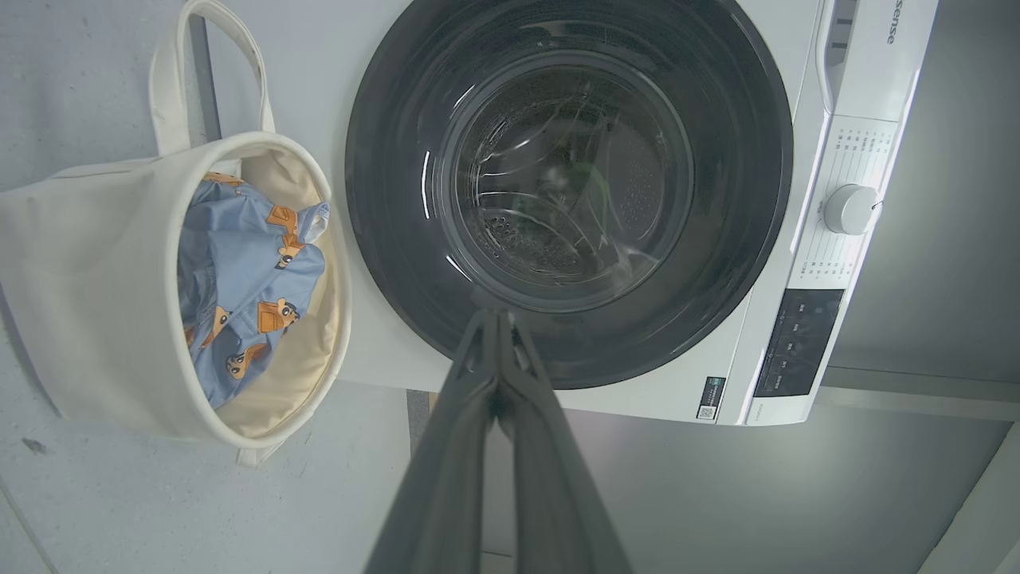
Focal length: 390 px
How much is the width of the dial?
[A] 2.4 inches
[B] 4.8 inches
A
